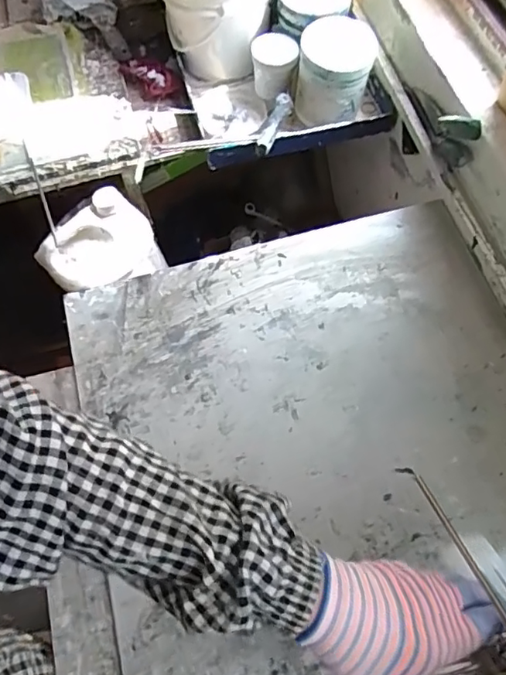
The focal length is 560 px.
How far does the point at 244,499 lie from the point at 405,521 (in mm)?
378

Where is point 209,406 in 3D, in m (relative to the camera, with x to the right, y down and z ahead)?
(-0.058, 0.091, 0.736)

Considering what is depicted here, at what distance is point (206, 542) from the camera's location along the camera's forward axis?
330mm

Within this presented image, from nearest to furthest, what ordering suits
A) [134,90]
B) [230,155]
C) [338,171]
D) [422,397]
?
[422,397] → [230,155] → [134,90] → [338,171]

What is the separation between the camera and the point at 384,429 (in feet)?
2.322

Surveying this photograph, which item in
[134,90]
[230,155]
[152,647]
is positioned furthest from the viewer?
[134,90]

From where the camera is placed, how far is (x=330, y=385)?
2.419ft

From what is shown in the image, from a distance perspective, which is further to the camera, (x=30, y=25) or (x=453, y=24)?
(x=30, y=25)

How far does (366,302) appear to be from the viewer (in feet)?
2.572

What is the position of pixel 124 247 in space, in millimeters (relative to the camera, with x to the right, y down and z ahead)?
(-231, -162, 997)

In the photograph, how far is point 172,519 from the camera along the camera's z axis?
1.104 ft

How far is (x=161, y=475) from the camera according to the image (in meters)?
0.351

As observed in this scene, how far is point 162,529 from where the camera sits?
13.25 inches

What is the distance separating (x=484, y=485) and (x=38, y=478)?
54.9 cm

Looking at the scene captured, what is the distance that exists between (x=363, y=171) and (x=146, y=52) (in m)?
0.689

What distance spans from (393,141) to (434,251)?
237mm

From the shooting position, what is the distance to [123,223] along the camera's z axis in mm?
977

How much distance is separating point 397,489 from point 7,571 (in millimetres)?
483

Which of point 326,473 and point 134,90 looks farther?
point 134,90

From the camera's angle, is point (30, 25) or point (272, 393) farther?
point (30, 25)

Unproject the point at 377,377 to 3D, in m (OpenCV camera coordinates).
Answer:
(0.164, 0.053, 0.732)

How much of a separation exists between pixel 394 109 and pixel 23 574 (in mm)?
836

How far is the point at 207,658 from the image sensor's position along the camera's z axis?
0.618 meters
